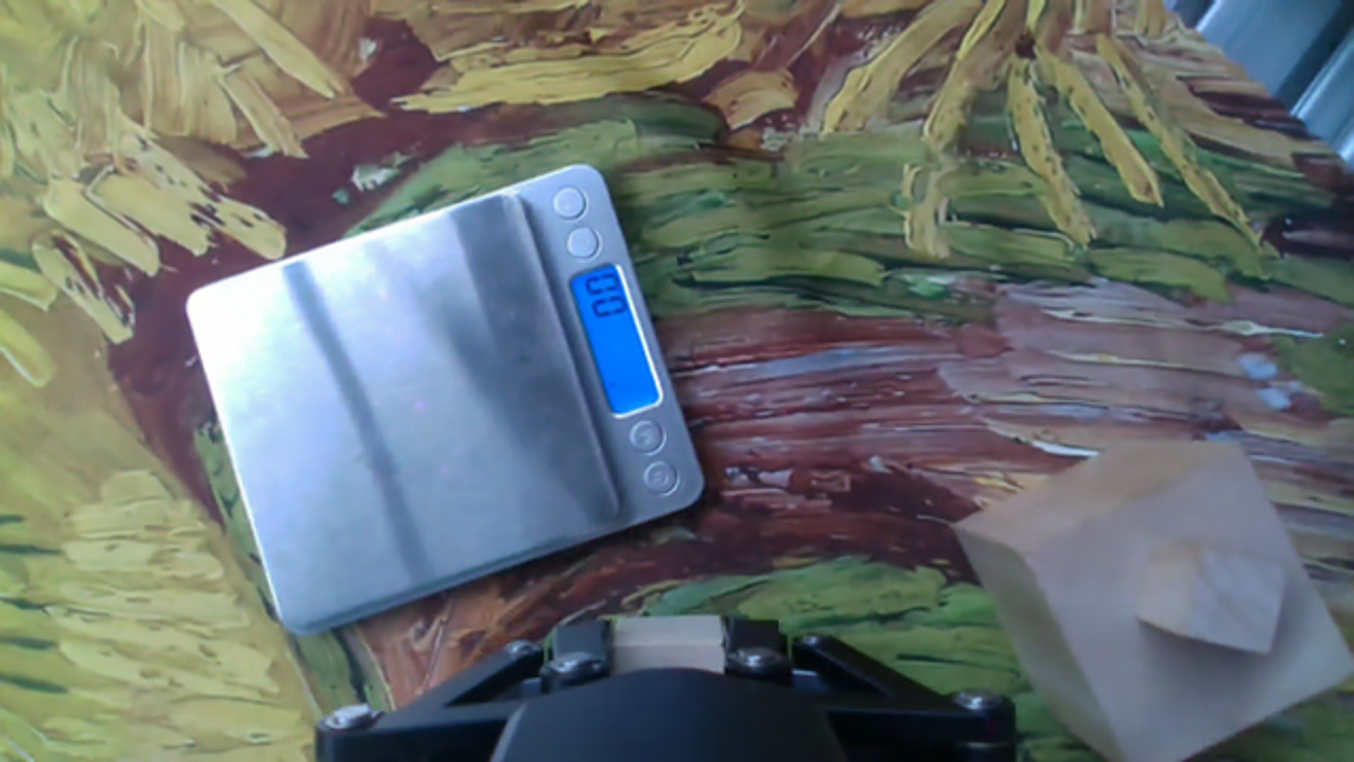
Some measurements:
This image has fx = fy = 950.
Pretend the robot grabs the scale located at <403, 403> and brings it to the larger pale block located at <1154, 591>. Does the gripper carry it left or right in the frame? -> right
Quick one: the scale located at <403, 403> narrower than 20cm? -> Yep.
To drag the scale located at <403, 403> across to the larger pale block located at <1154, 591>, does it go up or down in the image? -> down
